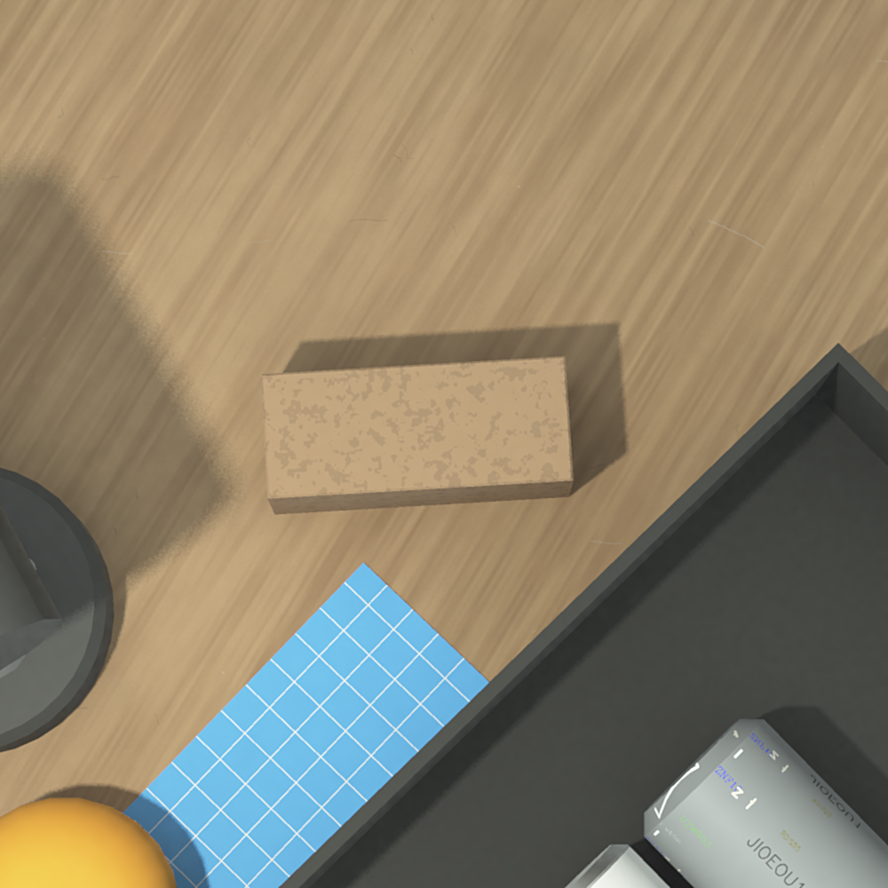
Give the 3D distance separating the box @ <416, 435> and point <406, 348>.
2.5 inches

how about point <366, 219>, is it farther than 20 inches from the camera
True or false?
True

What's the range from the camera to the box @ <416, 435>?
45.5 inches

What distance separates point <37, 516> from the camera?
45.9 inches

How far does point <406, 348> lie from the point of view of this shot?
47.6 inches

What depth does the camera see point <424, 606> at?
47.1 inches

Estimate depth: point <578, 606>.
44.1 inches

